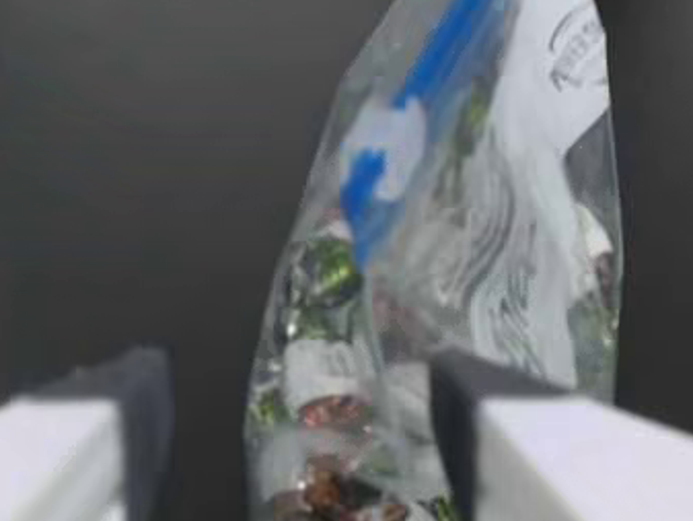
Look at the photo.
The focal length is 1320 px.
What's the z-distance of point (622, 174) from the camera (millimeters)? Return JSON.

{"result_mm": 377}

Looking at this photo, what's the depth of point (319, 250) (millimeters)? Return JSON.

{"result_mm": 302}

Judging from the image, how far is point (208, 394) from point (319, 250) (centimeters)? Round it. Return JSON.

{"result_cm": 5}

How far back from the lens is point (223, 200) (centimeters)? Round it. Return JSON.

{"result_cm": 37}

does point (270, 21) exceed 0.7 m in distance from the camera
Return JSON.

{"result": false}

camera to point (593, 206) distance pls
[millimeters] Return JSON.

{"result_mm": 308}

